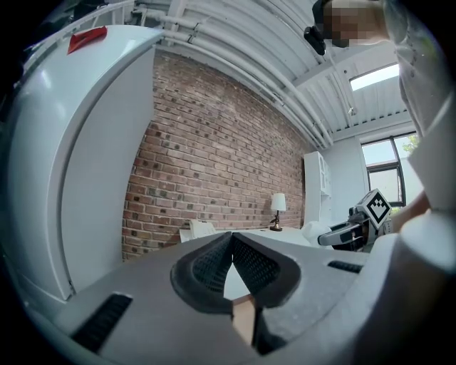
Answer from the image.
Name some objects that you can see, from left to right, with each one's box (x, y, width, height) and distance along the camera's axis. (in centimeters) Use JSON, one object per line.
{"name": "table lamp", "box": [270, 193, 16, 39], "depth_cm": 99.8}
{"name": "white cabinet", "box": [304, 152, 27, 73], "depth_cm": 133.2}

